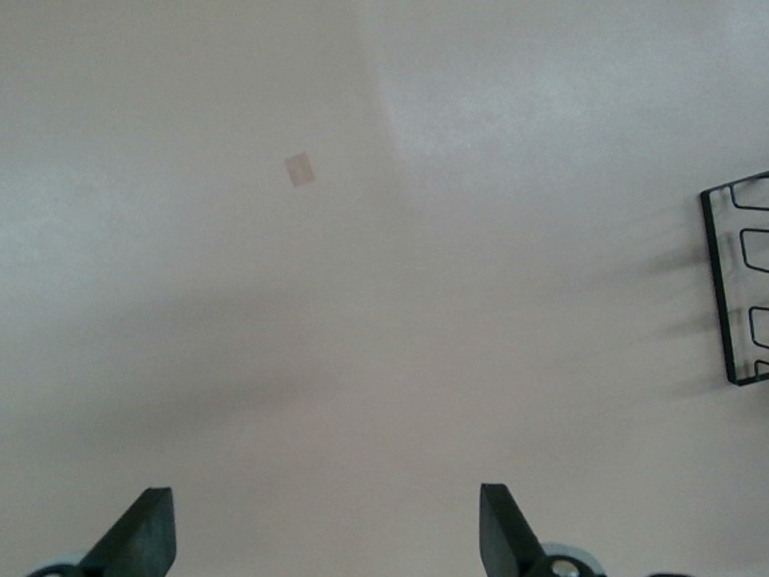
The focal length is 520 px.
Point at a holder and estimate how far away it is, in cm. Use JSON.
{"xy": [748, 283], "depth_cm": 56.5}
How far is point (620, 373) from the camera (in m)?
0.58
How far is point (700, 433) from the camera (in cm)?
59.7
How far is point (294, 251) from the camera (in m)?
0.55
